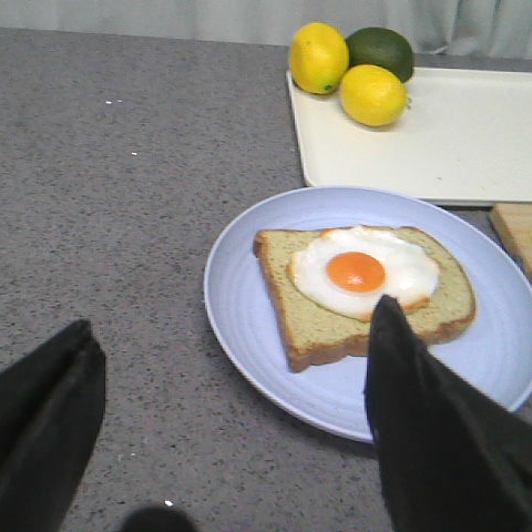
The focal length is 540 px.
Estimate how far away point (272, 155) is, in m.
0.537
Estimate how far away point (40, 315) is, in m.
0.371
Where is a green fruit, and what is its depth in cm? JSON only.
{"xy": [381, 47], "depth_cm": 59.8}
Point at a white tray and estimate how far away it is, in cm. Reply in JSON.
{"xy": [472, 141], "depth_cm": 57.8}
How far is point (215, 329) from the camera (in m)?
0.332
